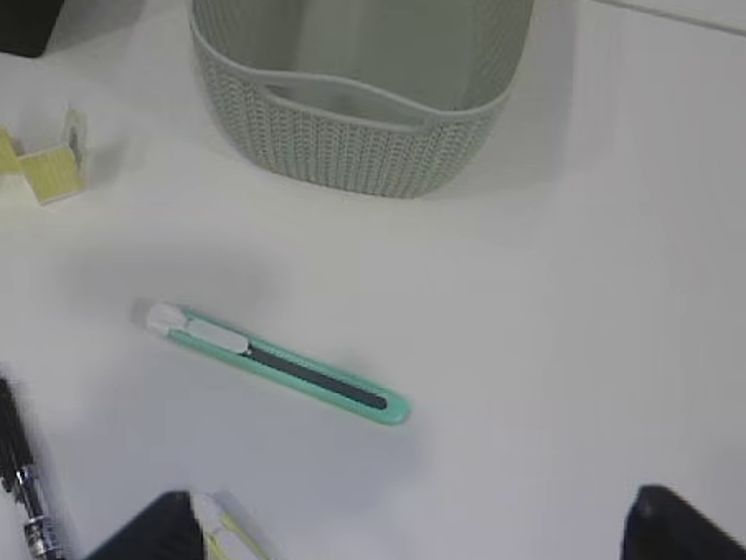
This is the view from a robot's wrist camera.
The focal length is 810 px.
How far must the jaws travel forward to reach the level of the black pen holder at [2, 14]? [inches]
Around 13.6in.
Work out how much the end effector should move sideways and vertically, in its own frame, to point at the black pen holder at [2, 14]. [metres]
0.197m left and 0.053m up.
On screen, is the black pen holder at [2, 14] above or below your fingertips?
Above.
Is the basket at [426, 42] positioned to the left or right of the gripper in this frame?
Right.
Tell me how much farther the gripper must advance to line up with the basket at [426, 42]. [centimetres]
Around 41.8cm.
